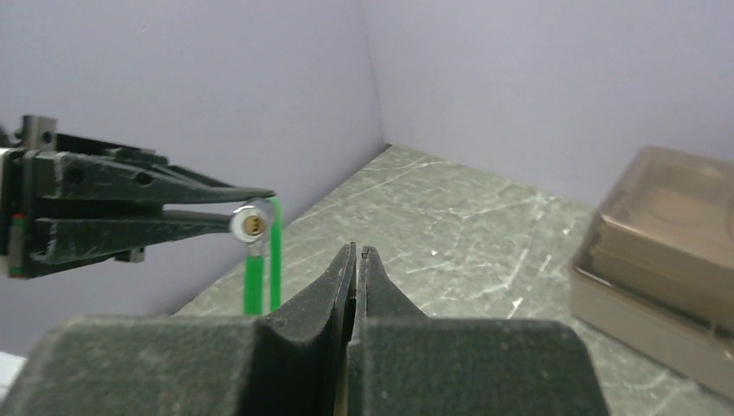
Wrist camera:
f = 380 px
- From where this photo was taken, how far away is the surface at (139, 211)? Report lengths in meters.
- 0.211 m.
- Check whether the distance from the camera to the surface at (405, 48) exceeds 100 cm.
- No.
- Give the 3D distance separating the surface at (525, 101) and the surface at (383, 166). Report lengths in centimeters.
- 38.5 cm.
